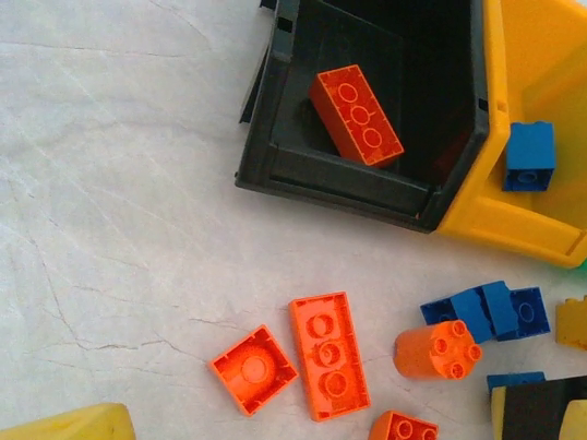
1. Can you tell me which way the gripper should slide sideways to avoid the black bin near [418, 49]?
left
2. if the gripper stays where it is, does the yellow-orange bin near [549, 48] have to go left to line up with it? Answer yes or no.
yes
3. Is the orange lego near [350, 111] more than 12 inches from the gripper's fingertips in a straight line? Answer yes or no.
no
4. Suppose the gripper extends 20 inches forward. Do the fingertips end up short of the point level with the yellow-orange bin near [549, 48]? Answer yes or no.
no
